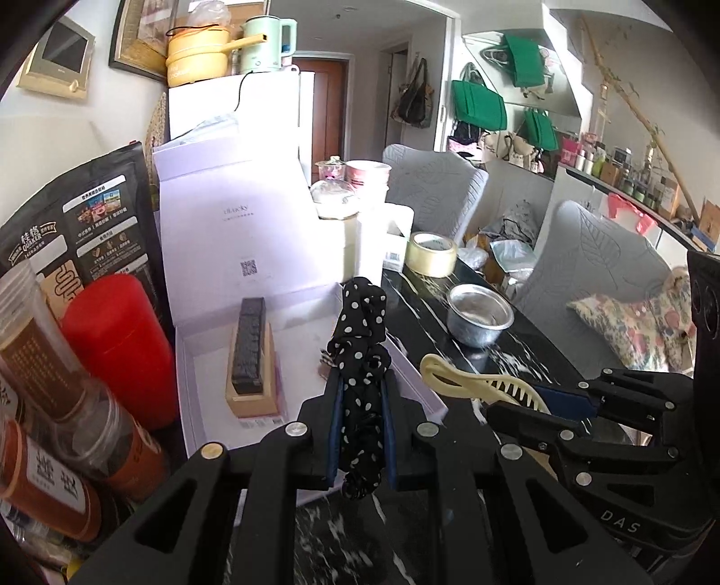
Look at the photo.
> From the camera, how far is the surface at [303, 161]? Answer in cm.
90.0
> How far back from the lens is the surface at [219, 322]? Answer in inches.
12.2
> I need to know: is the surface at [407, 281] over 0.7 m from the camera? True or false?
false
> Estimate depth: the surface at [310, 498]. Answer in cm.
20.1
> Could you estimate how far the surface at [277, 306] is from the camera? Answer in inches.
13.5
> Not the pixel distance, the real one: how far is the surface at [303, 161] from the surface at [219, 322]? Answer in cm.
80.4
